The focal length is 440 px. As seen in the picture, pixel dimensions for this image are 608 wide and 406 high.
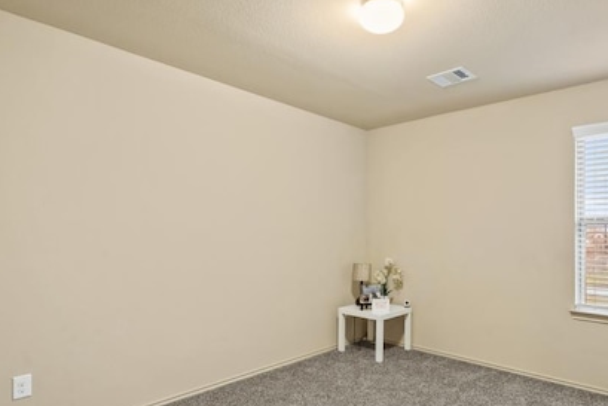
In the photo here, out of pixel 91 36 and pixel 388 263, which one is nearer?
pixel 91 36

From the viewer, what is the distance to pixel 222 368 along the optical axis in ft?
11.1

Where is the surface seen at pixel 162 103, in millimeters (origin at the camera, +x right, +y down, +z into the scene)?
(-930, -661, 3166)

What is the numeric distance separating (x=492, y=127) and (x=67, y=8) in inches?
122

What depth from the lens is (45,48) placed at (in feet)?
8.79

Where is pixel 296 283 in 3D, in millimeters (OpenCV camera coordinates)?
(-49, 731, 3977)

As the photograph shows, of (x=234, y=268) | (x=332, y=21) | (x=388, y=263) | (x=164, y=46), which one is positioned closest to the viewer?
(x=332, y=21)

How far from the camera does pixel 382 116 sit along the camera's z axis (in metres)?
4.25

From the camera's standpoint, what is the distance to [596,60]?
2716 millimetres

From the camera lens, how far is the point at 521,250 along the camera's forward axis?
346 centimetres

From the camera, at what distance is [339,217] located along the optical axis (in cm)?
442

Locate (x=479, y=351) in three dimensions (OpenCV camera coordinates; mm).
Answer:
(1562, 1319, 3683)

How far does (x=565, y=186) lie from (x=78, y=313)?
11.4 feet

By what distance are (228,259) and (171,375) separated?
91 centimetres

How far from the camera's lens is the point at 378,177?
183 inches

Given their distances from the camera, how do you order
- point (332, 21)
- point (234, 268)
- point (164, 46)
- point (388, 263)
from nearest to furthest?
point (332, 21)
point (164, 46)
point (234, 268)
point (388, 263)

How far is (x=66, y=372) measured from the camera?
104 inches

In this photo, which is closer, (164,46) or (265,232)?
(164,46)

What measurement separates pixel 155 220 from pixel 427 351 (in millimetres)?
2718

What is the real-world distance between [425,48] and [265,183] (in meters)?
1.71

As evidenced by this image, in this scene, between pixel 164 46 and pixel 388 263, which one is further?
pixel 388 263

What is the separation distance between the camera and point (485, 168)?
3731mm

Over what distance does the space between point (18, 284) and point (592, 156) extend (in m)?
3.80
